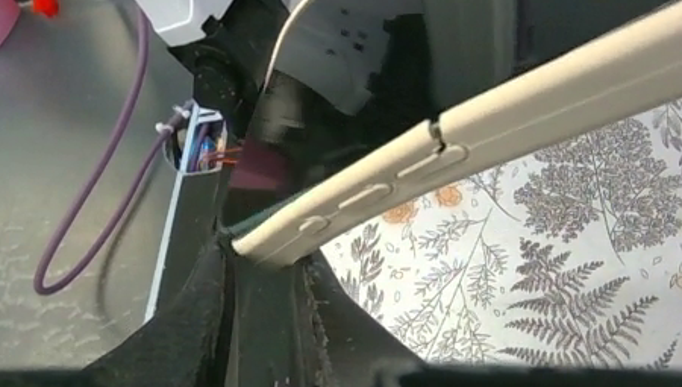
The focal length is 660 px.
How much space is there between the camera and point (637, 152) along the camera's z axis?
0.49 m

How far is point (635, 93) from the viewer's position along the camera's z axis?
7.0 centimetres

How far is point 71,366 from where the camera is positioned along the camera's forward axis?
51.1 cm

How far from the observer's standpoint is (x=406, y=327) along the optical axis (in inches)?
18.30

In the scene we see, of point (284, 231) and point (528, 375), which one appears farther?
point (284, 231)

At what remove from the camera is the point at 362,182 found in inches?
3.30

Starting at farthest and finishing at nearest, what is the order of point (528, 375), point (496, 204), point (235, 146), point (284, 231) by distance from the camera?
point (235, 146)
point (496, 204)
point (284, 231)
point (528, 375)

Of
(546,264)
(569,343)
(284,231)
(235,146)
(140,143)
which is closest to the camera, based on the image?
(284,231)

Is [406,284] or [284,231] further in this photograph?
[406,284]

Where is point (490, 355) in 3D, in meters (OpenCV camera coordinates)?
(0.095, 0.105, 0.441)

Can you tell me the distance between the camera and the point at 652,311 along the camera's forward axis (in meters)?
0.43

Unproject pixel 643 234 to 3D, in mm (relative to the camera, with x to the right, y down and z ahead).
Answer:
(198, 27, 457)

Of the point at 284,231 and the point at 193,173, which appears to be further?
the point at 193,173

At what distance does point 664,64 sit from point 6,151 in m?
0.72

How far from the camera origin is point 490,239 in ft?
1.58

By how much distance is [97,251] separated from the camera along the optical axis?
0.57m

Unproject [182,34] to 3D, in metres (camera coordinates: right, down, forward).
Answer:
(-0.113, -0.113, 0.454)

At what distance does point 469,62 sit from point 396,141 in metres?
0.01

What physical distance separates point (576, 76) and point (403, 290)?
0.42 meters

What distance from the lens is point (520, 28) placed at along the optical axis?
0.248 ft

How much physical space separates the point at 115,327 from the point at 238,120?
0.20 meters

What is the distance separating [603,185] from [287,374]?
0.851ft

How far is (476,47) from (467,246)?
41.6 centimetres
